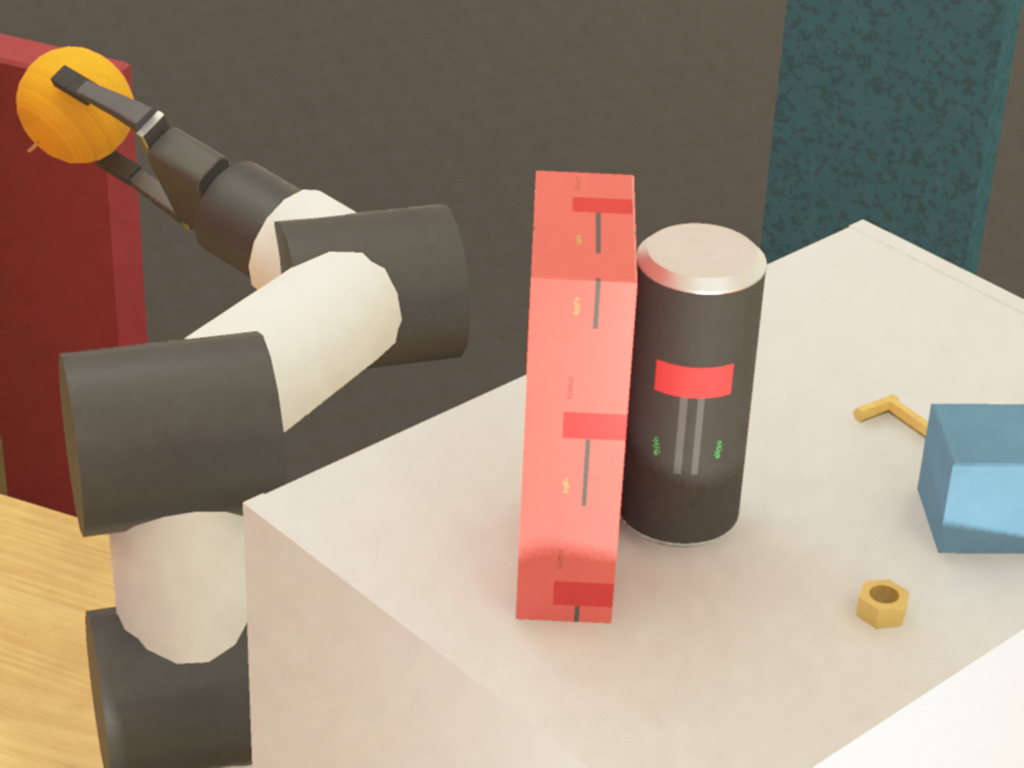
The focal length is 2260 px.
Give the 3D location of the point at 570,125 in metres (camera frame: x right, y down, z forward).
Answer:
(0.096, -0.426, 3.721)

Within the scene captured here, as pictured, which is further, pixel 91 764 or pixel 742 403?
pixel 91 764

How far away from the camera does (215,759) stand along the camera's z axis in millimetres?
1282

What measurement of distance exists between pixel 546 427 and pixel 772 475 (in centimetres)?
18.1

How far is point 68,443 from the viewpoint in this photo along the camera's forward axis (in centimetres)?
126.5

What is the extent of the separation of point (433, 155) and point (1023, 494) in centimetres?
270.8

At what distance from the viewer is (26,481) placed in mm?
2644

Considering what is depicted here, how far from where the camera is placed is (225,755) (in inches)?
50.48

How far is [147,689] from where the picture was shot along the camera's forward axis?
1.25 metres

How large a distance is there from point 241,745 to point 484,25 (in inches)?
114.01

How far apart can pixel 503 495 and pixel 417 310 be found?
1.460 feet

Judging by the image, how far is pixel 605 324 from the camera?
84.8cm

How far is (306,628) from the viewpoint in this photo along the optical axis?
0.98 m

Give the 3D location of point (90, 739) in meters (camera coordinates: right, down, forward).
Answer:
(-0.280, 0.236, 1.498)

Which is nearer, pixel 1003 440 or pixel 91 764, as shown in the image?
pixel 1003 440

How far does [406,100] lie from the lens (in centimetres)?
377.8

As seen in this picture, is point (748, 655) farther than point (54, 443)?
No
